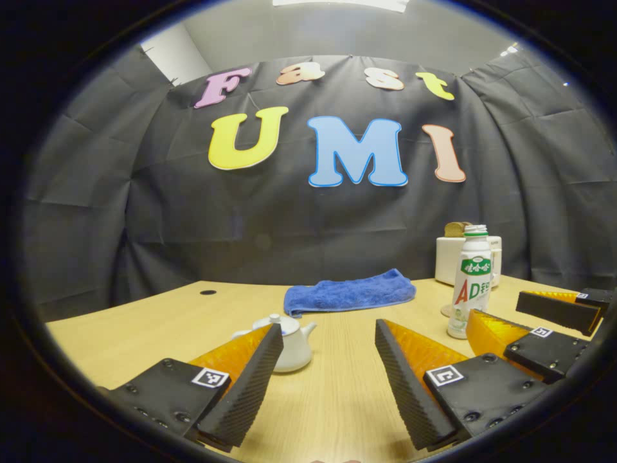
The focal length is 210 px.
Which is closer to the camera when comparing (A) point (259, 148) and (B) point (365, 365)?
(B) point (365, 365)

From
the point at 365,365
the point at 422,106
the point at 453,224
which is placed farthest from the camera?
the point at 422,106

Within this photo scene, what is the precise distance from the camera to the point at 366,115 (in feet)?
2.207

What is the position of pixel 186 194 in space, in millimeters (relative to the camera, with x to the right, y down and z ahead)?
(-492, -167, 714)

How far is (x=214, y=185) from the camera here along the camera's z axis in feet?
2.322

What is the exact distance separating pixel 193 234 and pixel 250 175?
0.339 metres

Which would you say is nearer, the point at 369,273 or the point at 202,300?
the point at 202,300

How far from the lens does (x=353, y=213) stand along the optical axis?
68.5cm

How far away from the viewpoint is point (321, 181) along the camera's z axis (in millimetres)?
685

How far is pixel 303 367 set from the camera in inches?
9.03

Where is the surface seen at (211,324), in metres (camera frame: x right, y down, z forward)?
(-0.215, 0.224, 0.373)

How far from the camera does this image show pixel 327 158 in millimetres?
681

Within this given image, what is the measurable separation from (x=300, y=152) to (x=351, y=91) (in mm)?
410

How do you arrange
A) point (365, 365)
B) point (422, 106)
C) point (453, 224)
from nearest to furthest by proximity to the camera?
point (365, 365) → point (453, 224) → point (422, 106)

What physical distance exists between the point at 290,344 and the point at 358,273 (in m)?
0.507

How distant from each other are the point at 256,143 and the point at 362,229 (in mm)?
528

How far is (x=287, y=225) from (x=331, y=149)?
339 millimetres

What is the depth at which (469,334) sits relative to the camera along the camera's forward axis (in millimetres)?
94

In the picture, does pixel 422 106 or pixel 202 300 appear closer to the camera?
pixel 202 300

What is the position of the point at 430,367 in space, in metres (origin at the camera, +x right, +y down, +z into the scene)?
(0.055, 0.072, 0.063)

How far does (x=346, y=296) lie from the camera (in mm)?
479

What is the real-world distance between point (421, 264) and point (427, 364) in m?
0.699

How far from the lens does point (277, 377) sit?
204mm
